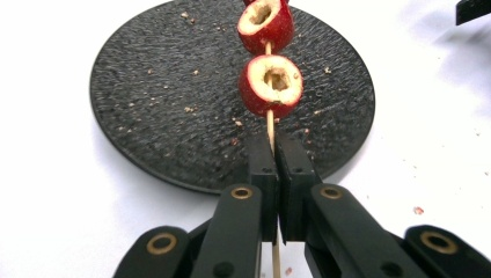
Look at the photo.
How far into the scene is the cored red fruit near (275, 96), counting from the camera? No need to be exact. 9 centimetres
